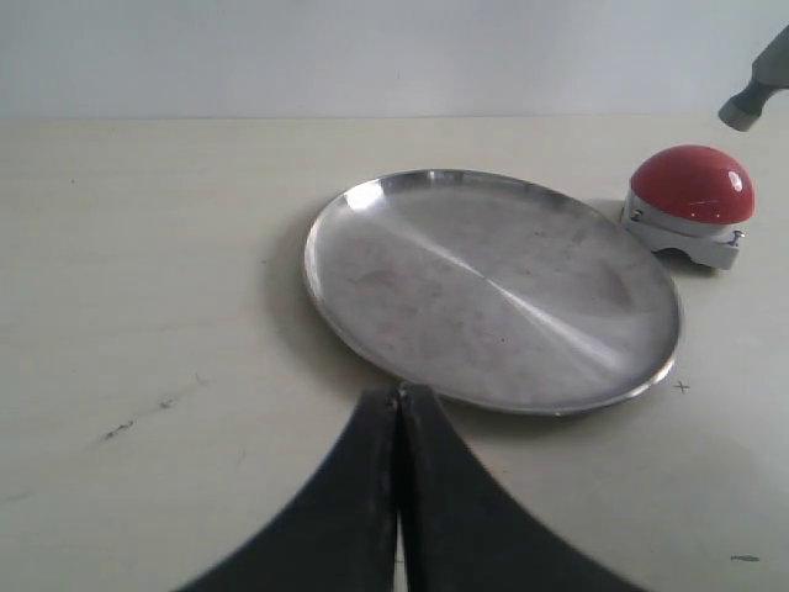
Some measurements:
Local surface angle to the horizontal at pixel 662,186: 62 deg
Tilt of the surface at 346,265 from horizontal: 6 deg
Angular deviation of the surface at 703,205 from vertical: 29 deg
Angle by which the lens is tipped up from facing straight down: 50 deg
